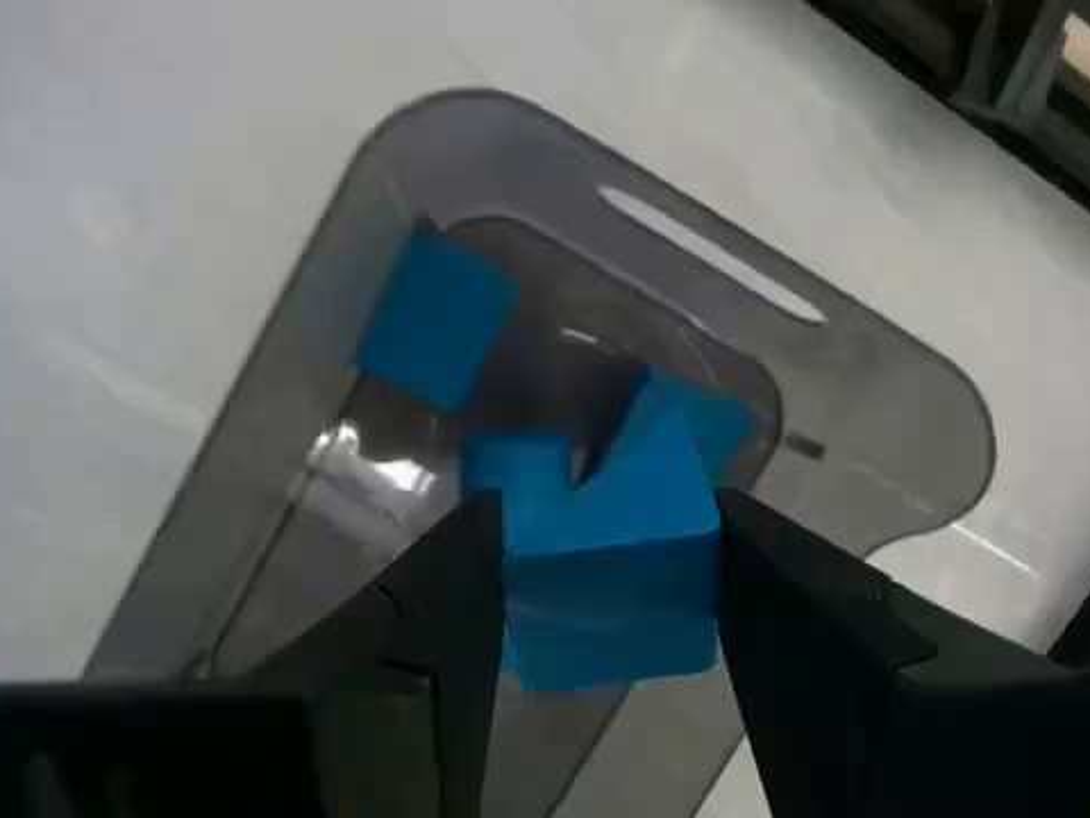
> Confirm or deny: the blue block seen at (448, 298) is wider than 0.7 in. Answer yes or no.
yes
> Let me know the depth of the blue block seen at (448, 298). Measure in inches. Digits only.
7.8
